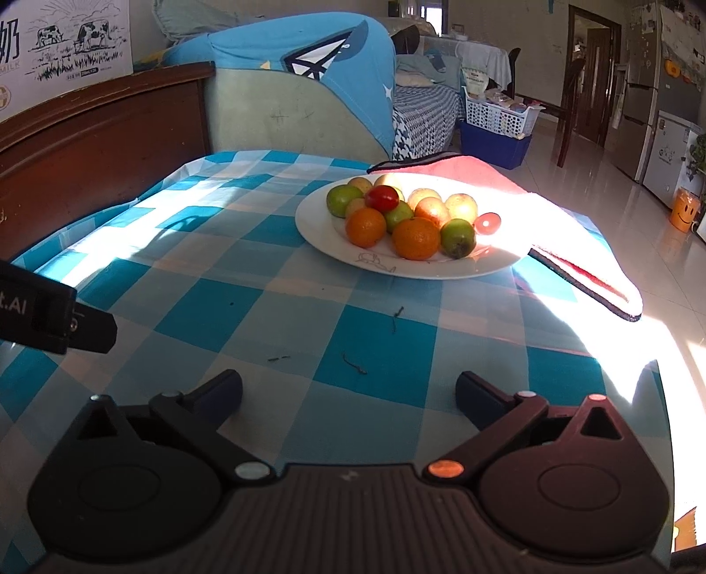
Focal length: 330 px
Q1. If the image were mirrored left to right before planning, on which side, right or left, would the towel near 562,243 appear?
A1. Left.

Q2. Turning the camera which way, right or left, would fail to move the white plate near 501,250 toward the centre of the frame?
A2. Left.

